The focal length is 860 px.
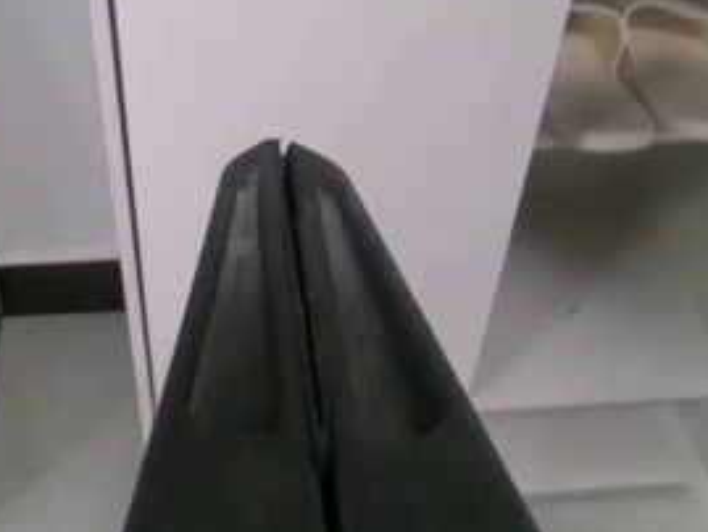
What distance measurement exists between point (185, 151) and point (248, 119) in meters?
0.046

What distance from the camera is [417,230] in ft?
2.041

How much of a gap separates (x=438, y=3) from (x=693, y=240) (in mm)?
492

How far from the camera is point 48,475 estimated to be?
2.782 feet

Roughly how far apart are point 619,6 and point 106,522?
0.656 metres

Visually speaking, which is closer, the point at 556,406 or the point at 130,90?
the point at 130,90

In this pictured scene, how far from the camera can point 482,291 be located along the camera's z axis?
2.208 ft

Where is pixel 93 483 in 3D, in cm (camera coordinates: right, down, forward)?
(-26.2, 21.8, 84.7)

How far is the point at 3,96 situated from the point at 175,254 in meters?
0.345

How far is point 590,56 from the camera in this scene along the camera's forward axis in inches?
29.39

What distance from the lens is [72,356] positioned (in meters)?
0.950

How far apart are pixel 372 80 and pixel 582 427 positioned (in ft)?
1.696

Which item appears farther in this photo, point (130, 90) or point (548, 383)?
point (548, 383)

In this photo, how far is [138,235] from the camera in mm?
578

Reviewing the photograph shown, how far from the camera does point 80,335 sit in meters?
0.969

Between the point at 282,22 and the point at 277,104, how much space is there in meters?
0.055

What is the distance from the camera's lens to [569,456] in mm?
896

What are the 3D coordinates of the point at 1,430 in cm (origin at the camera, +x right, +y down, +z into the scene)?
(-37.2, 17.5, 87.4)

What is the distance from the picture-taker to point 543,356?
82.5cm

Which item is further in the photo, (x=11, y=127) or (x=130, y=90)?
(x=11, y=127)

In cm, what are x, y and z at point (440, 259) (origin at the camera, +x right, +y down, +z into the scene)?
(6.0, -0.5, 64.5)
